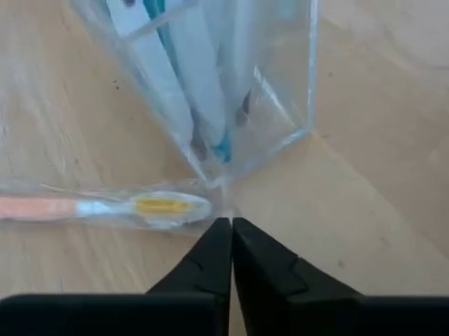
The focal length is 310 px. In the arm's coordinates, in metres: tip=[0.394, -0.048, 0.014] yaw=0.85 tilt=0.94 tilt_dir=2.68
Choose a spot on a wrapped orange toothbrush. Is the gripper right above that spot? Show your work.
Wrapped orange toothbrush: pixel (53, 205)
Going straight down, the gripper lands at: (240, 242)
Offset right in the image: about -0.093 m
Offset up in the image: about 0.027 m
Image right, in the arm's axes = (cos(yaw), sin(yaw)) = (cos(0.85), sin(0.85)) = (0.660, 0.751)
Image up, in the arm's axes = (-sin(yaw), cos(yaw)) = (-0.751, 0.660)
Move = offset right * image right + offset up * image up = -0.093 * (0.660, 0.751) + 0.027 * (-0.751, 0.660) = (-0.082, -0.052) m
New position = tip + move = (0.394, -0.048) + (-0.082, -0.052) = (0.312, -0.100) m
Length of the move = sqrt((-0.082)^2 + (-0.052)^2) = 0.097 m
Lined up (within 0.02 m)? 0.097 >= 0.02, so no
